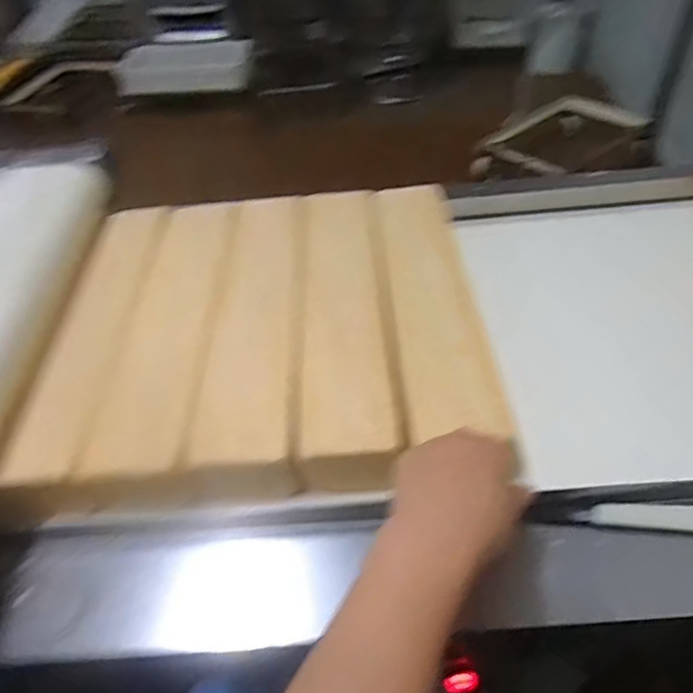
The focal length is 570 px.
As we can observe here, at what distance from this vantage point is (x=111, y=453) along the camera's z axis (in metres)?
0.42

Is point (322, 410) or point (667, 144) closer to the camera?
point (322, 410)

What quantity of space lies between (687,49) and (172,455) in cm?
212.6

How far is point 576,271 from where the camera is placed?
78.5 cm

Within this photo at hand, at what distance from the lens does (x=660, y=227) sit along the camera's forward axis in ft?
2.14

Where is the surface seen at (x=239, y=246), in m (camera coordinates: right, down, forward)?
(-0.112, -0.106, 0.606)

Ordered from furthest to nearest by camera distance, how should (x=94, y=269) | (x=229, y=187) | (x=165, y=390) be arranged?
(x=229, y=187) → (x=94, y=269) → (x=165, y=390)

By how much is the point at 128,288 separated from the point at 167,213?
5.35 inches

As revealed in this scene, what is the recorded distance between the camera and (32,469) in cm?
40.8

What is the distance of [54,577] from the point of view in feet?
1.35

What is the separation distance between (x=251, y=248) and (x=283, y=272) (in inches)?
2.24

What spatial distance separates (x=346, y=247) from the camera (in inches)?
23.23

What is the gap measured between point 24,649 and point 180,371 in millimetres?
217

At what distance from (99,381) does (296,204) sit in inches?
12.10

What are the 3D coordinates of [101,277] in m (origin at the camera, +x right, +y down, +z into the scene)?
(-0.242, -0.068, 0.566)

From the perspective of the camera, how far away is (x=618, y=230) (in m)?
0.70

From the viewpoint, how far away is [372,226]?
610mm

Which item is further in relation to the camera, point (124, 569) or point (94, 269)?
point (94, 269)

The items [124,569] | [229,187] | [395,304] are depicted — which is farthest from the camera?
[229,187]

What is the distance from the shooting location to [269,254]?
591 mm

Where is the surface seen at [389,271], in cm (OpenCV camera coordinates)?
(4.2, -7.3, 55.8)

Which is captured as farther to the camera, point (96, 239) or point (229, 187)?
point (229, 187)

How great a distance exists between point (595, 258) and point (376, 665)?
2.112 ft
